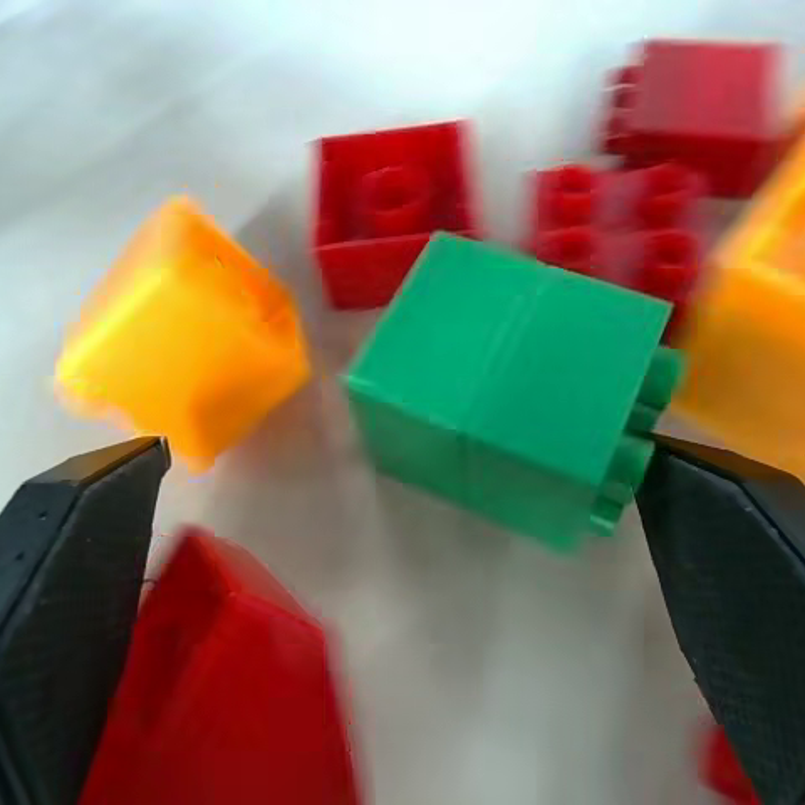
Distance of the yellow-orange brick at 183,327 from the lens? Use a full sentence.

The depth of the yellow-orange brick at 183,327 is 105mm.

Can you tell how far the green block is from the camera? Use a full sentence.

The depth of the green block is 90mm.

To grasp the green block, what opening width is needed? Use a full sentence.

The green block measures 40mm across.

Please tell me the depth of the red brick at 227,688 as seen from the camera. Use a full sentence.

The red brick at 227,688 sits 80mm from the camera.

